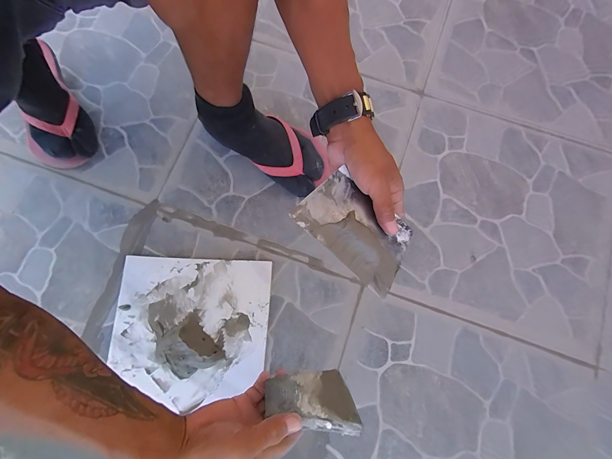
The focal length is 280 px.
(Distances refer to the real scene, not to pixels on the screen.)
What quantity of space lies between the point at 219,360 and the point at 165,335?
0.318ft

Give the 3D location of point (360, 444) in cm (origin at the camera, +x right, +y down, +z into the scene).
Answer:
(8.4, 33.1, 42.7)

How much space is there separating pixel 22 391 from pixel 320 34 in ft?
1.36

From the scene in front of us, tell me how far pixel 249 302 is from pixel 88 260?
29.6 cm

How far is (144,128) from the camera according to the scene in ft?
1.76

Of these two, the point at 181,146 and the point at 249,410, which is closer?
the point at 249,410

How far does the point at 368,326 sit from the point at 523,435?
0.28 metres

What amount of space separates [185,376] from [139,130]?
0.45 meters

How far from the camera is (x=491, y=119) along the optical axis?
54.9cm

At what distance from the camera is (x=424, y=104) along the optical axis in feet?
1.81

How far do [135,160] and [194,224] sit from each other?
0.569 ft

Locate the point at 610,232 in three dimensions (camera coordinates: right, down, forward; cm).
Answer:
(55.6, 0.6, 50.5)

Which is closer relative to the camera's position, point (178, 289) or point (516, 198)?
point (178, 289)

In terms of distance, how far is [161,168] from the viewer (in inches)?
20.60

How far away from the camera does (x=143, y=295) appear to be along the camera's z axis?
464 millimetres

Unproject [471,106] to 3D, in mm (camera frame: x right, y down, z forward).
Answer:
(330, -244, 552)

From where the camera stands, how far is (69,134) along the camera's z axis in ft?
1.62

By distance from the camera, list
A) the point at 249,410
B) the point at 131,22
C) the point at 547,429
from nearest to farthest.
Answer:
the point at 249,410
the point at 547,429
the point at 131,22

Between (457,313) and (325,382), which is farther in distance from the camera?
(457,313)

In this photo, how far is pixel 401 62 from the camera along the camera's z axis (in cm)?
57.3

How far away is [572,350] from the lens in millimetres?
461

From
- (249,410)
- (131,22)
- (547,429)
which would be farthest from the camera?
(131,22)

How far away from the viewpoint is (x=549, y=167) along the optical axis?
0.53 metres
